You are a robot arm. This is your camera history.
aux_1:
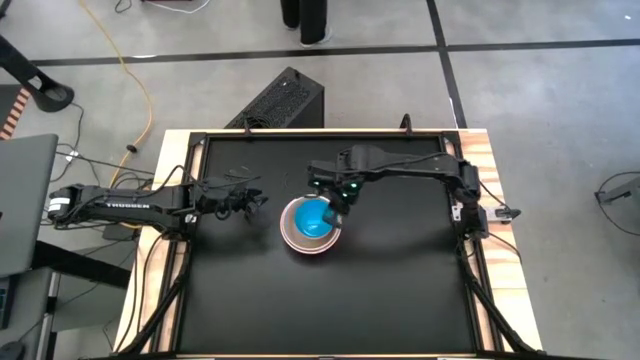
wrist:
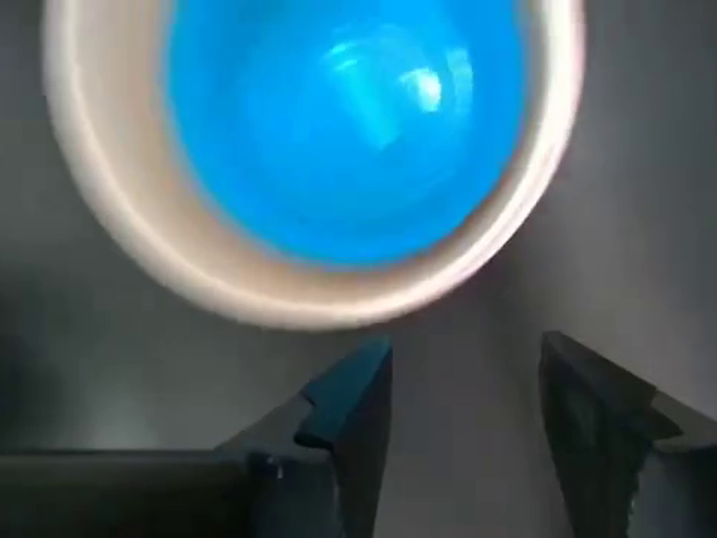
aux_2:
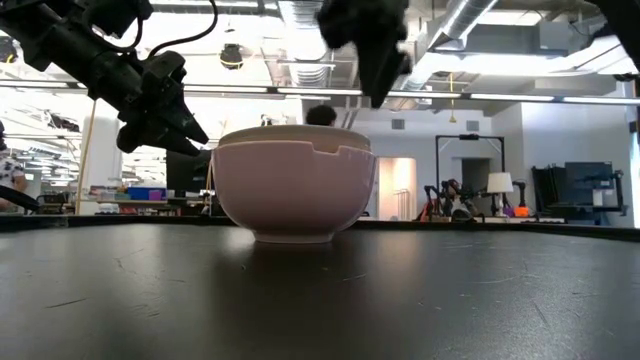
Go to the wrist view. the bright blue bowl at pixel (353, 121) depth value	23.0 centimetres
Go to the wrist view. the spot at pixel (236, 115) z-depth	23.1 centimetres
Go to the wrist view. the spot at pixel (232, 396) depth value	31.6 centimetres
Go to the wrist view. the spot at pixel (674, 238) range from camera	25.0 centimetres
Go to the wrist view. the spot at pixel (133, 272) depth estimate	31.5 centimetres
